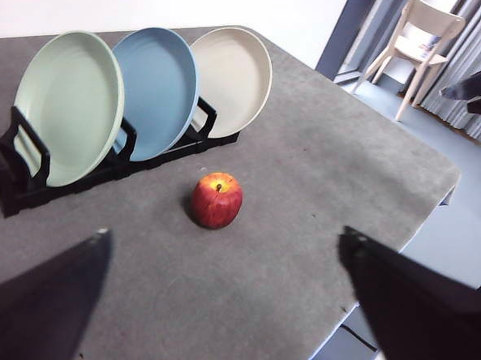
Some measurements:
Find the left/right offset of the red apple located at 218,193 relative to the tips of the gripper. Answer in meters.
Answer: left by 0.012
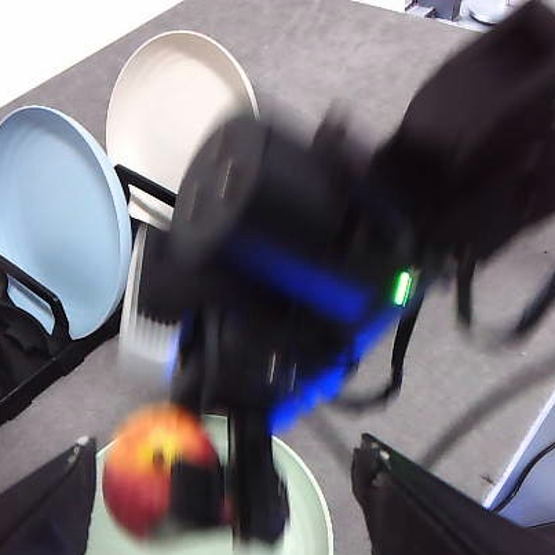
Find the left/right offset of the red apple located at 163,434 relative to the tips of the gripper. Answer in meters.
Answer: left by 0.025
